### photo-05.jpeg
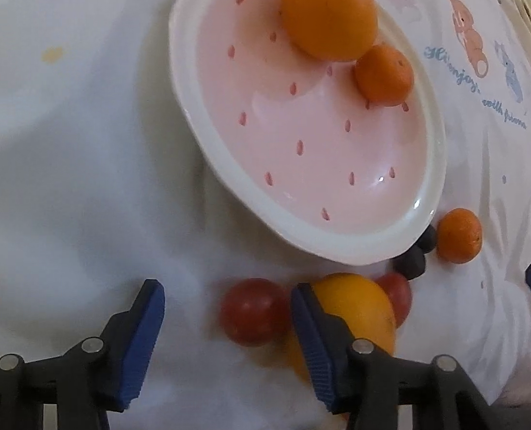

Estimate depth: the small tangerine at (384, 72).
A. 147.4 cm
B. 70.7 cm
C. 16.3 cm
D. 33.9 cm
C

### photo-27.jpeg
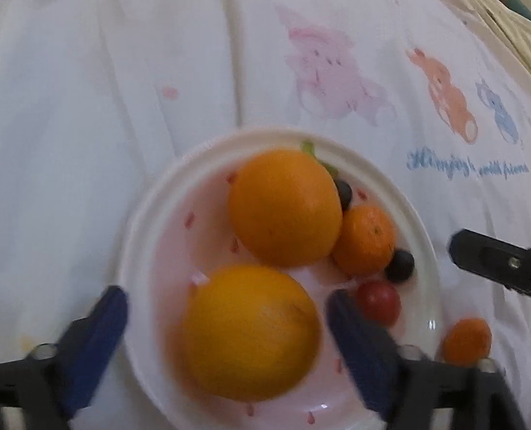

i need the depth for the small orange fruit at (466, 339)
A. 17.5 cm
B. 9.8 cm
A

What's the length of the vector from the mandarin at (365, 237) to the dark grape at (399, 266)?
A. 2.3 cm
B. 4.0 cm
B

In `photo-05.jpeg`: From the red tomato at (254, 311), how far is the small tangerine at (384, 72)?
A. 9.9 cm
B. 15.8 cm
B

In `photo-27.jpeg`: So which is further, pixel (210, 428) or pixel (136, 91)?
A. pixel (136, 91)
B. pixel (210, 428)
A

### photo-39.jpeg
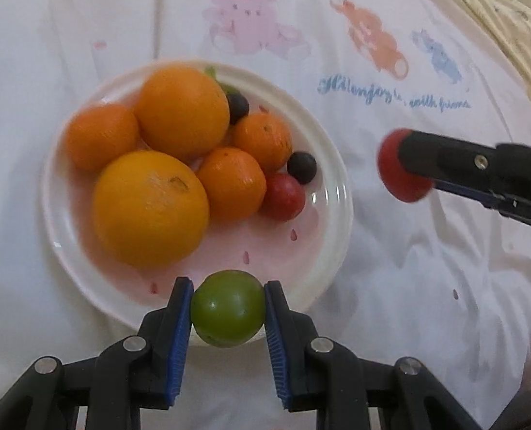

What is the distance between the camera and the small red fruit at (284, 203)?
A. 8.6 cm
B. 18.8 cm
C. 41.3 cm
B

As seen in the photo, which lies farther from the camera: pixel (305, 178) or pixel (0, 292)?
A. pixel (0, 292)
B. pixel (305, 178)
B

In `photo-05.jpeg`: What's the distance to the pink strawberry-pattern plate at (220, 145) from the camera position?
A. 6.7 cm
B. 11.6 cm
B

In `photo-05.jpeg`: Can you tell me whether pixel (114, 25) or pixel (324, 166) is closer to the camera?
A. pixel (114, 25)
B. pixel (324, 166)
A

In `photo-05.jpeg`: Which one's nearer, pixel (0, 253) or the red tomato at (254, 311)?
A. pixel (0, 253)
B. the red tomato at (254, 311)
A

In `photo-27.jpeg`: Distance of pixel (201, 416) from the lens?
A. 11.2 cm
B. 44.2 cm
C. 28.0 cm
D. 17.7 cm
A

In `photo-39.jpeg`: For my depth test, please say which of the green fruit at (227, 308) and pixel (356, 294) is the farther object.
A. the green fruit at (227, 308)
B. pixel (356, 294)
B

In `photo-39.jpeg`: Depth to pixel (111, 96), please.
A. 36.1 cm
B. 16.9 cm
B

